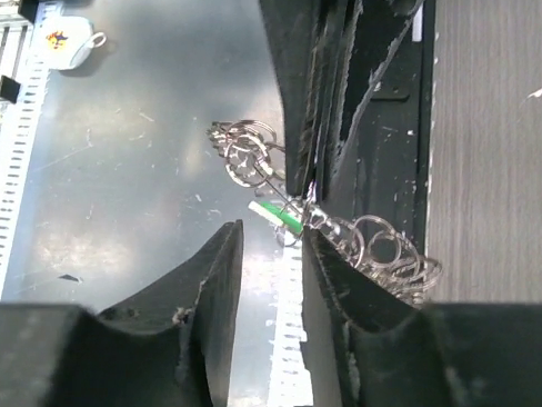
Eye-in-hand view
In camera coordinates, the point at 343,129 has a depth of 13 centimetres.
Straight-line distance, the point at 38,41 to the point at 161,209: 28 centimetres.
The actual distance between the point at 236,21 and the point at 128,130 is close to 18 centimetres.
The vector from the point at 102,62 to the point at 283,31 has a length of 50 centimetres.
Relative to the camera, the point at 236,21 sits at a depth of 50 centimetres.
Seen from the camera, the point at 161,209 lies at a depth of 49 centimetres.
